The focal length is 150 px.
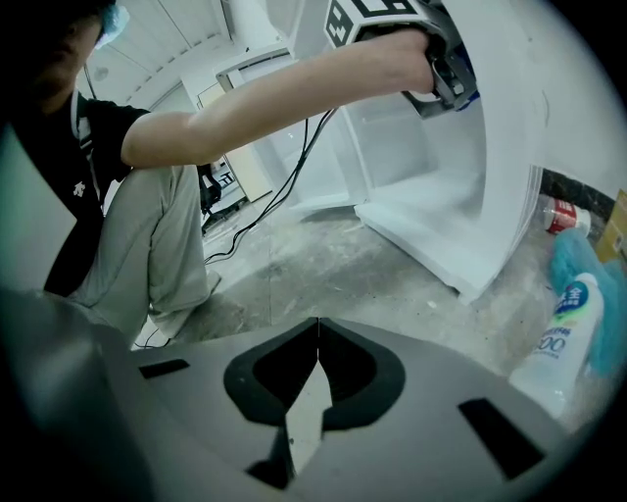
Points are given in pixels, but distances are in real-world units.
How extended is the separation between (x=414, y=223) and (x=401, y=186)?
9.8 centimetres

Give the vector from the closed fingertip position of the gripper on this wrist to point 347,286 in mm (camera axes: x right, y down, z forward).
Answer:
(60, 13, 137)

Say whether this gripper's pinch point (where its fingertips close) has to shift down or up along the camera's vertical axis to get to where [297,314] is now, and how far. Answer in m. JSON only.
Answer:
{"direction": "down", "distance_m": 0.061}

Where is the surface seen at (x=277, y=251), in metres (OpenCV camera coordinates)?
(-0.118, 0.010, 0.448)

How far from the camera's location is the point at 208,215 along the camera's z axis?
180.3 centimetres

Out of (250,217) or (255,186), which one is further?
(255,186)

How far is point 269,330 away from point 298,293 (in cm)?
8.6

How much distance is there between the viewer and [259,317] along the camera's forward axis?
27.0cm

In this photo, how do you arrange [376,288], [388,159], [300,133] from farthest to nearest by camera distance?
[300,133], [388,159], [376,288]

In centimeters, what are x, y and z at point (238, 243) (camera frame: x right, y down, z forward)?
(-39.5, -2.3, 70.6)

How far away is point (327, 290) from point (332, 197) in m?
0.266

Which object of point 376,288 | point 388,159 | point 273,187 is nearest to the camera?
point 376,288

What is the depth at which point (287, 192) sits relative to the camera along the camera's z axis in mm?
484

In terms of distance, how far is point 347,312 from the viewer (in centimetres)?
20.7

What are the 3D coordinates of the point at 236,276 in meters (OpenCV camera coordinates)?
(-0.258, 0.094, 0.444)

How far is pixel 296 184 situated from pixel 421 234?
0.398 meters

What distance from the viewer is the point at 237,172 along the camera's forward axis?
1.563m

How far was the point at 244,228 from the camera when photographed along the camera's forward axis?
87.6cm

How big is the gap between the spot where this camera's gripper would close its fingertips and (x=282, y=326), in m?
0.142

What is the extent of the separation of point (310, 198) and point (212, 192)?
182.0 centimetres

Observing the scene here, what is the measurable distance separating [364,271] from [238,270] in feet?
1.378

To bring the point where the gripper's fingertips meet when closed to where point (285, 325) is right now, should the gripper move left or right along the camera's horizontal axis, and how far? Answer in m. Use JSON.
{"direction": "left", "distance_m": 0.043}

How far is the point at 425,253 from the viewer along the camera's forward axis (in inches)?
6.68

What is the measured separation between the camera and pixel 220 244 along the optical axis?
88.5 centimetres

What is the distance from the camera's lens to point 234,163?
1.515m

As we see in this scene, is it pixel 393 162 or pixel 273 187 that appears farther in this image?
pixel 273 187

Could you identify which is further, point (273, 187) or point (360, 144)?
point (273, 187)
